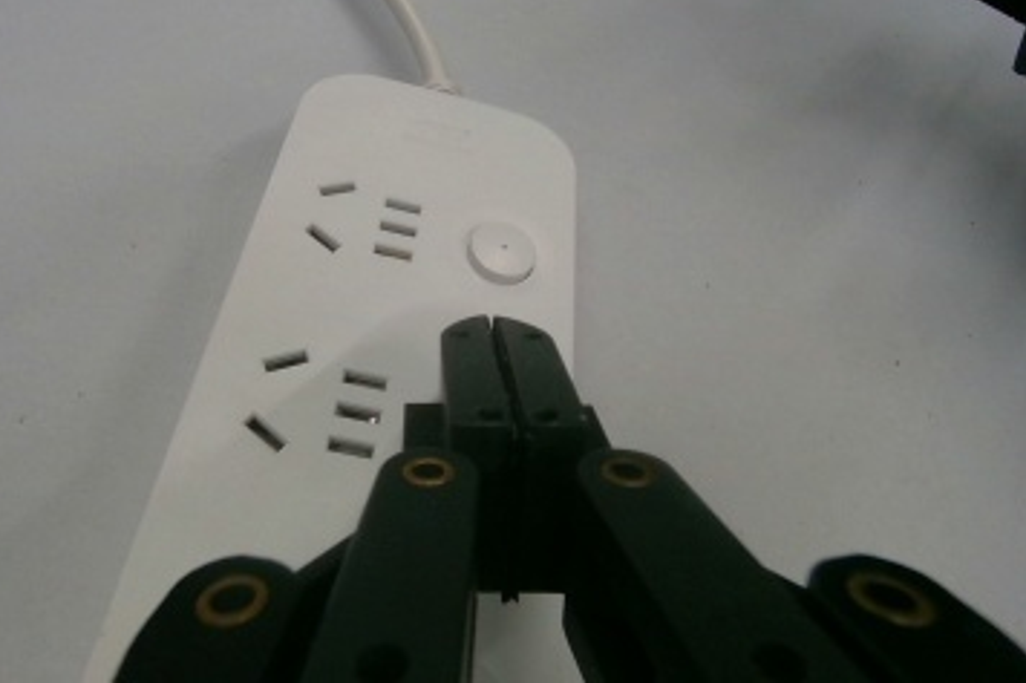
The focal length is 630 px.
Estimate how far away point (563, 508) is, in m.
0.077
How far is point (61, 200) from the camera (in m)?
0.153
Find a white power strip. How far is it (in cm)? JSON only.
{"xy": [410, 237], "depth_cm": 12.9}
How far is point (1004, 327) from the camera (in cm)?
19.6
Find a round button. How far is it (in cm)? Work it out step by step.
Location: (500, 246)
Edge pixels: (468, 253), (534, 253)
Apparent span = 534 − 468 = 66 px
Real span ≈ 1.4 cm
Distance from the camera = focal length × real span / apparent span = 630 × 1.4 / 66 = 13.4 cm
